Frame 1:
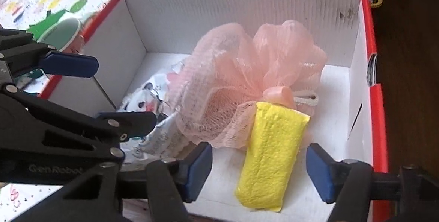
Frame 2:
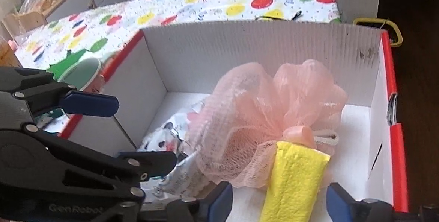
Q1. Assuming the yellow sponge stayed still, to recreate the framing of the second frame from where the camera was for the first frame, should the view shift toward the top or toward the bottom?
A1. Toward the top.

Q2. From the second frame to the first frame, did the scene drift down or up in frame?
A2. Up.

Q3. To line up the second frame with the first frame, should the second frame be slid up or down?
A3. Up.

